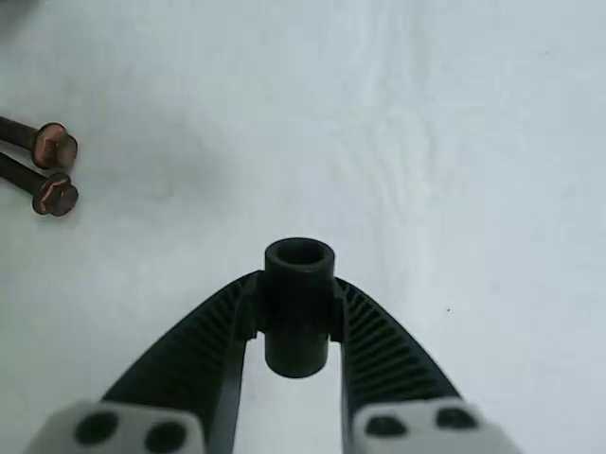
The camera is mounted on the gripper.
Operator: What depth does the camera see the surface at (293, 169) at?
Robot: 7.7 inches
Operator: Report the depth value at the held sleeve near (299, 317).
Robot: 4.7 inches
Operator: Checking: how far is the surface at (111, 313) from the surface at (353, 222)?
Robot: 5.0 inches
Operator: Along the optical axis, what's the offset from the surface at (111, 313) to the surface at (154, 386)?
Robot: -5.0 inches
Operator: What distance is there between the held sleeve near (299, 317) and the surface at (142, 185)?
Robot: 4.6 inches
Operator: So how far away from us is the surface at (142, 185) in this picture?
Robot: 7.8 inches
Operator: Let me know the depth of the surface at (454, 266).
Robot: 8.0 inches
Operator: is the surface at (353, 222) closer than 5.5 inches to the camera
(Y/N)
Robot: N
